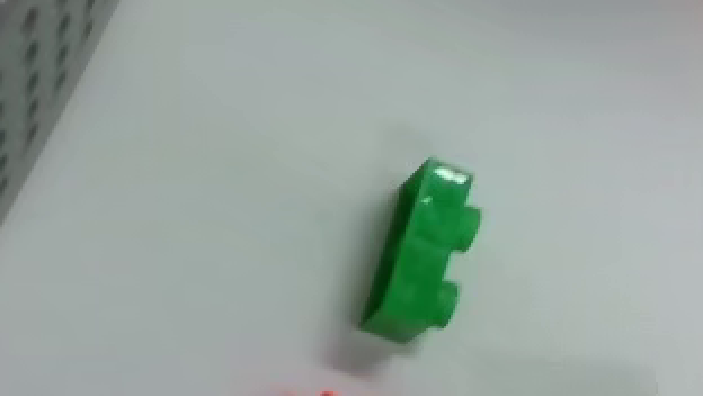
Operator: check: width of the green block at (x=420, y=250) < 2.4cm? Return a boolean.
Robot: true
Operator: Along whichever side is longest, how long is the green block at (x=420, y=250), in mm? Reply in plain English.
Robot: Measured end to end, the green block at (x=420, y=250) is approximately 34mm.
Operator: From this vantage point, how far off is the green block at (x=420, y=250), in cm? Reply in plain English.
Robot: The camera is separated from the green block at (x=420, y=250) by 24.9cm.
